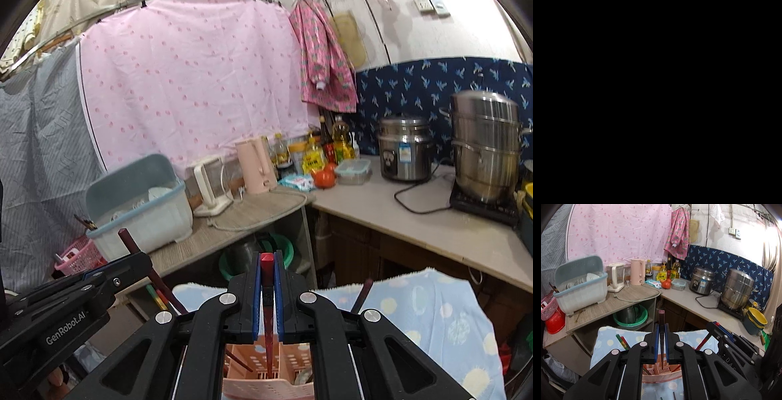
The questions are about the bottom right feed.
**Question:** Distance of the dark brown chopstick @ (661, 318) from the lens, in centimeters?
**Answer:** Roughly 11.6 cm

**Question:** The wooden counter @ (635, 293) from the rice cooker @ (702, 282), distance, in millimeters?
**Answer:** Roughly 634 mm

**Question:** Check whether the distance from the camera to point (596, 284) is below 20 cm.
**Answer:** No

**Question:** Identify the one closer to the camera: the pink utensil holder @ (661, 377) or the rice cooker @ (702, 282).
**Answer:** The pink utensil holder

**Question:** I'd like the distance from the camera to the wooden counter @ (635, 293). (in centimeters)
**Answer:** Roughly 73.5 cm

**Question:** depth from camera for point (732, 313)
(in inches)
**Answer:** Roughly 24.5 in

